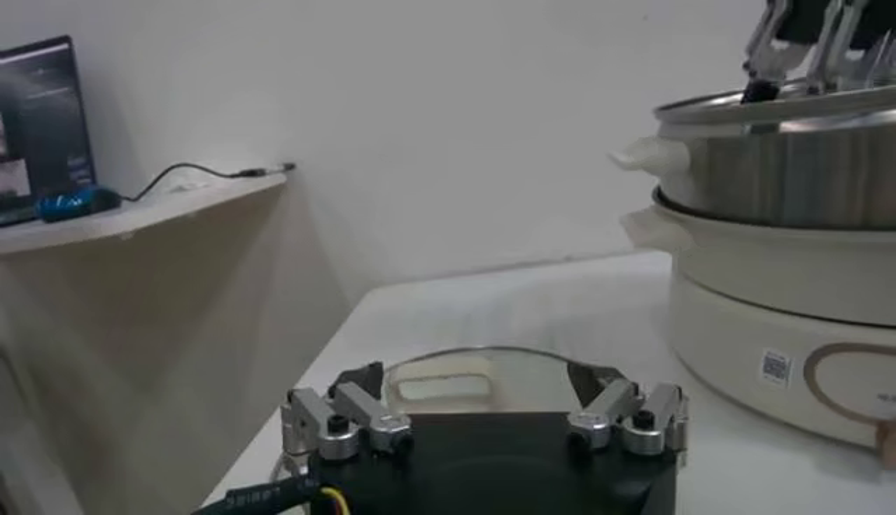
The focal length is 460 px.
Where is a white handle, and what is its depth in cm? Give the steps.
Location: (654, 231)
Endpoints: (653, 248), (660, 214)
Span in the image = sqrt((660 - 653)^2 + (248 - 214)^2) = 35 px
Physical span: about 2.8 cm
Depth = focal length * physical span / span in the image = 460 * 2.8 / 35 = 36.8 cm
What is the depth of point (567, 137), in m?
0.66
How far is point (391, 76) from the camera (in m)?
0.67
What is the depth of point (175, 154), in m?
0.74
